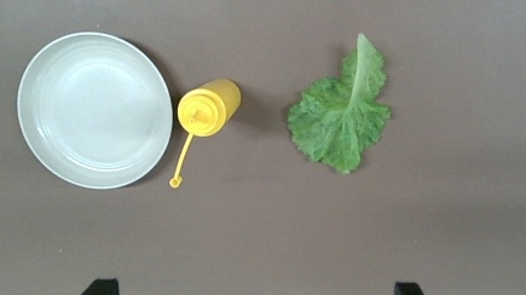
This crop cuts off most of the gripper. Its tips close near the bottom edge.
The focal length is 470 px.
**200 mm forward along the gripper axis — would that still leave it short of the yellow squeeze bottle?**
Yes.

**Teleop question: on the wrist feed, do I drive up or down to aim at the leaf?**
Up.

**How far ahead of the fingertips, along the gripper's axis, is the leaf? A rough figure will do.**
~417 mm.

